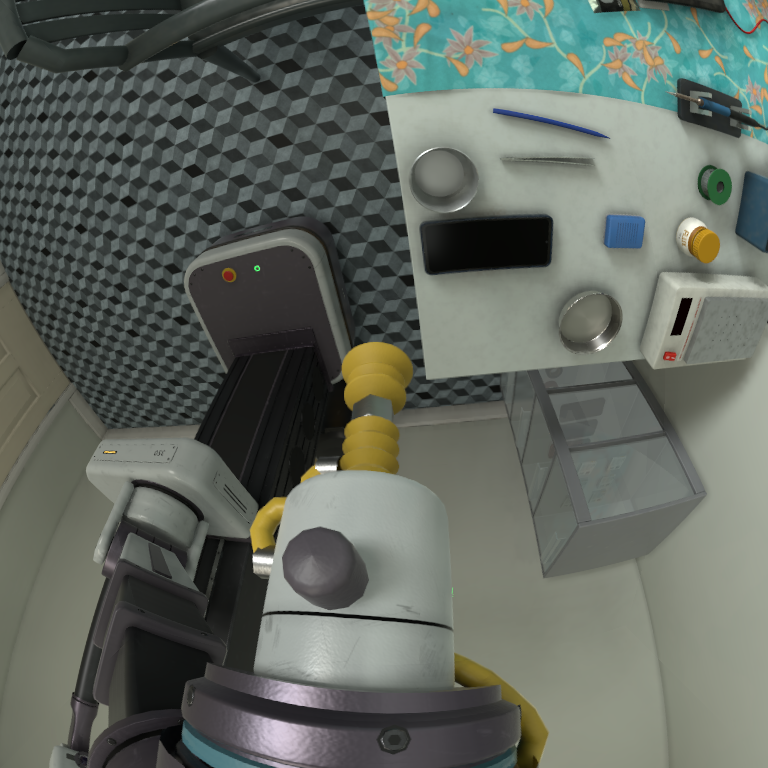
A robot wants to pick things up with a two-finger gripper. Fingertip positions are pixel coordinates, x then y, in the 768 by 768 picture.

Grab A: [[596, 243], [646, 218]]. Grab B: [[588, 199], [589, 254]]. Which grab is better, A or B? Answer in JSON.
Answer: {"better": "A", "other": "misses"}

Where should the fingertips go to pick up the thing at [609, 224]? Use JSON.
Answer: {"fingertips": [[619, 253], [624, 206]]}

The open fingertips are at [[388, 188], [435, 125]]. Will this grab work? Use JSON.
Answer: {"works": false, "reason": "off_balance"}

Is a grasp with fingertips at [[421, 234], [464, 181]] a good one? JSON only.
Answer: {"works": false, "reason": "finger_hits_object"}

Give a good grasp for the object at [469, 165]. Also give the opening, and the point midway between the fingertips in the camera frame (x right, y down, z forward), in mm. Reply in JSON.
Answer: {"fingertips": [[408, 198], [475, 156]], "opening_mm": 90, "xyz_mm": [63, -224, 340]}

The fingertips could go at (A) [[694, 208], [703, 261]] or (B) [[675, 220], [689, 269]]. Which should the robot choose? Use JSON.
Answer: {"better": "A", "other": "slips"}

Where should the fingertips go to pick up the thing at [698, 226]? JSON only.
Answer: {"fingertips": [[684, 260], [704, 216]]}

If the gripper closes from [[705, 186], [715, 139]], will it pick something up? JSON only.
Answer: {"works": false, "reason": "finger_hits_object"}

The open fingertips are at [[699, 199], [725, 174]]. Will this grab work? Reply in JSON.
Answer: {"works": true}

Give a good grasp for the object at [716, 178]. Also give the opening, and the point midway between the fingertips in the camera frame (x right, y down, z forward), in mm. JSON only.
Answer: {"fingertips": [[706, 206], [716, 160]], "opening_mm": 74, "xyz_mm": [456, -279, 290]}

